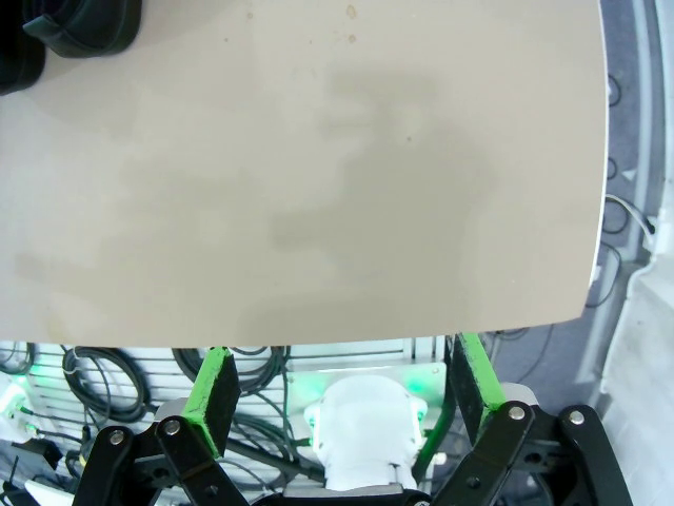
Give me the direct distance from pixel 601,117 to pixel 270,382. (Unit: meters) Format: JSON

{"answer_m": 0.540}

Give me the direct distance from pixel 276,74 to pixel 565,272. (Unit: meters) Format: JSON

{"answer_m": 0.310}

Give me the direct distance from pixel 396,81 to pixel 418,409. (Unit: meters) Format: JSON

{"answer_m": 0.450}

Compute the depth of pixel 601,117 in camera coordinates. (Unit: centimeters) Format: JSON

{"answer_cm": 26.2}

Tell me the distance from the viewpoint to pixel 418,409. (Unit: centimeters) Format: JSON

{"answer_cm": 53.2}

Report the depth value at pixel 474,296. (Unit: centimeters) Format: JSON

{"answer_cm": 33.3}

